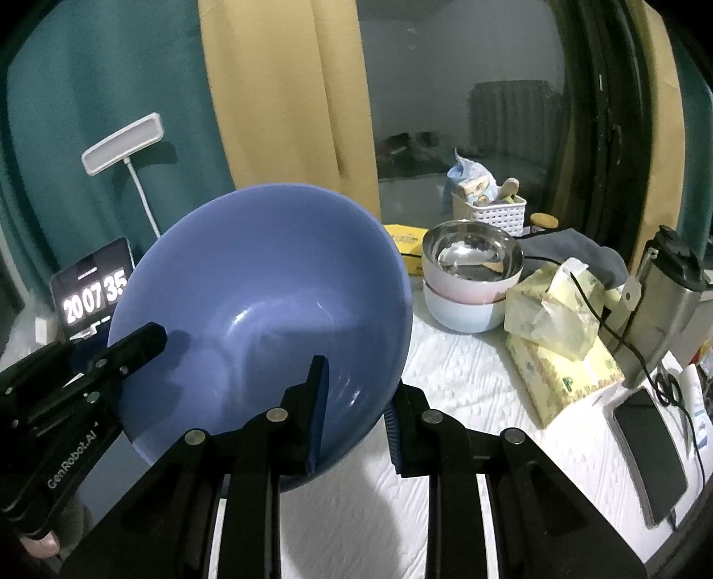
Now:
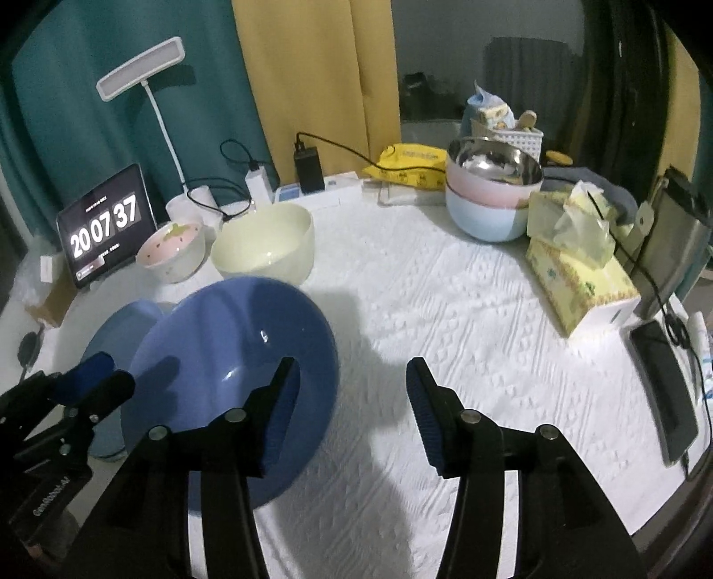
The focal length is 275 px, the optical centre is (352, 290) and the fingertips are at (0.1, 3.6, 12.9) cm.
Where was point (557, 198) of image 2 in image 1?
[535, 294]
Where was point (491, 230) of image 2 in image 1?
[469, 324]
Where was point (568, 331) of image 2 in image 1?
[545, 423]
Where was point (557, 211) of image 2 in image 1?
[535, 307]
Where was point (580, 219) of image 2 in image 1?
[559, 313]
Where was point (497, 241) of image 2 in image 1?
[476, 332]
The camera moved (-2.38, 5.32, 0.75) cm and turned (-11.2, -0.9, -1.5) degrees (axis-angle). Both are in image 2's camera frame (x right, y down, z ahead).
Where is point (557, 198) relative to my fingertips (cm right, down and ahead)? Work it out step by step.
In image 1: (535, 294)
Lens distortion: too large to triangulate
Depth by eye ≈ 19.0 cm
Right of the camera ≈ 18.7 cm
Down from the camera ≈ -8.4 cm
From the fingertips = (right, down, depth) - fingertips = (18.7, -8.4, 19.0) - (0.1, 3.6, 12.9) = (18.6, -12.0, 6.1) cm
Between the fingers? no
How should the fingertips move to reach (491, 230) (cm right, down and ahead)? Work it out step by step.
In image 1: (469, 324)
Lens distortion: too large to triangulate
Depth by eye ≈ 27.4 cm
Right of the camera ≈ 15.4 cm
Down from the camera ≈ -6.7 cm
From the fingertips = (right, down, depth) - fingertips = (15.4, -6.7, 27.4) - (0.1, 3.6, 12.9) = (15.3, -10.3, 14.5) cm
Between the fingers? no
